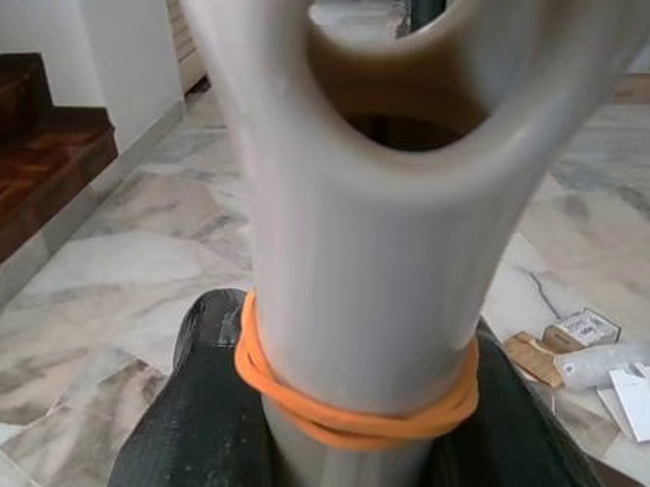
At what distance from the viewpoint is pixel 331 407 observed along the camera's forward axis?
0.059m

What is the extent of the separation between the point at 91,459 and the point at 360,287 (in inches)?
43.21

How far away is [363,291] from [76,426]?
1.162 metres

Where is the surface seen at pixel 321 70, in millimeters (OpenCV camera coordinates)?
(0, -19, 68)

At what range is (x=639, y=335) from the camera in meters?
1.243

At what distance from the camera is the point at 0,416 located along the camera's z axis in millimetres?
1097

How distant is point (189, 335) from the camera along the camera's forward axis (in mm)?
80

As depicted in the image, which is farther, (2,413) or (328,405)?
(2,413)

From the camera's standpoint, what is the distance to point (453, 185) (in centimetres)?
6.0

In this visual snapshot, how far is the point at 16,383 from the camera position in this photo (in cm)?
117.0

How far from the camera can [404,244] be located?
0.061 m

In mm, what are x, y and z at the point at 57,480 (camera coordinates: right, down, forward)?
(-457, 406, 972)

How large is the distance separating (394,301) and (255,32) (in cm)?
3.0

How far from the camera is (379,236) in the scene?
6.1 centimetres

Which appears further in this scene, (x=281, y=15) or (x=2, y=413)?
(x=2, y=413)

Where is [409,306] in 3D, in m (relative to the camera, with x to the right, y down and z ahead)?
(0.009, 0.007, 0.063)

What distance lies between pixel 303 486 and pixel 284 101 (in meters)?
0.042

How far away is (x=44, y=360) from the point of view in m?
1.227

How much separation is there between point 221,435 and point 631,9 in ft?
0.188

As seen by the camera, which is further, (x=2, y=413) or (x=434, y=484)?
(x=2, y=413)

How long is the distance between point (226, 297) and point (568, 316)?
1.320m
